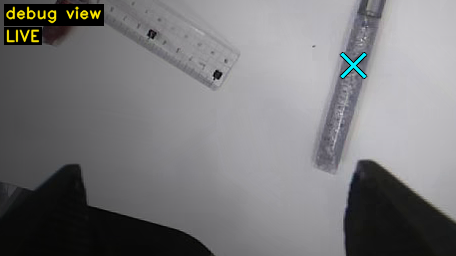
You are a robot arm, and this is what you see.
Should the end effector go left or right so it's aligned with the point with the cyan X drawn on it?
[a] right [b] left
[a] right
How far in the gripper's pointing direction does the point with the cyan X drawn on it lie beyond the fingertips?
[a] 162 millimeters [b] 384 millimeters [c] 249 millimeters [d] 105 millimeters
[a] 162 millimeters
